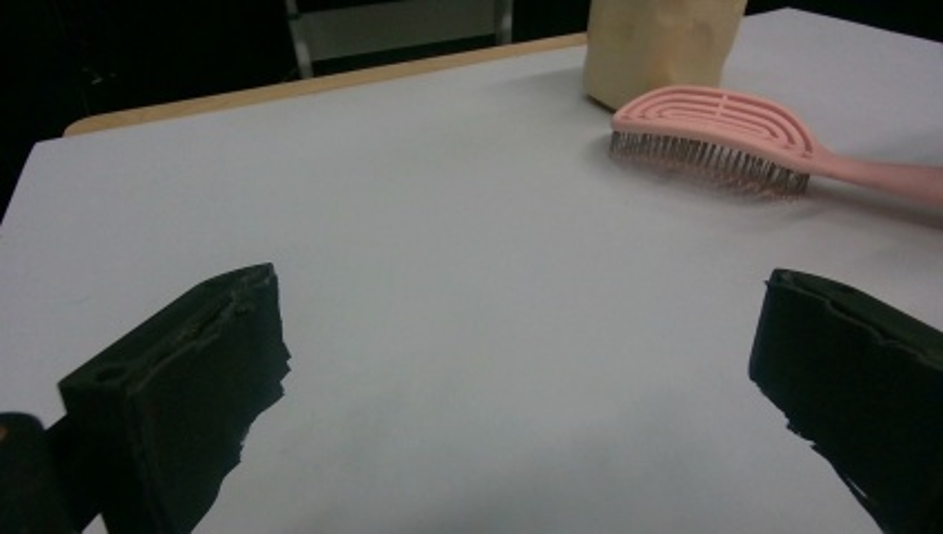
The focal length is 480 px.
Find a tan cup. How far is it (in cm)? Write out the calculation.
Position in the image: (659, 38)
Opposite edges: (588, 54), (728, 54)
Apparent span = 728 - 588 = 140 px
Actual span ~ 9.7 cm
Distance = focal length * actual span / apparent span = 480 * 9.7 / 140 = 33.3 cm
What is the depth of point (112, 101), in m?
1.42
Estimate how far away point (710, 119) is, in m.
0.29
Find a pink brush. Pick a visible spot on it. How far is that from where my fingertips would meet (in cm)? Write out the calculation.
Where the fingertips would meet: at (512, 299), depth ~ 11.4 cm
Pink brush: at (715, 132), depth ~ 28.3 cm
Ahead = object depth - fingertip depth = 28.3 - 11.4 = 16.9 cm
Right of the fingertips ~ 13.4 cm
Down from the fingertips ~ -8.7 cm
Distance = sqrt(ahead**2 + right**2 + down**2) = sqrt(16.9**2 + 13.4**2 + (-8.7)**2) = 23.3 cm
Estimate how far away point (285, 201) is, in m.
0.28
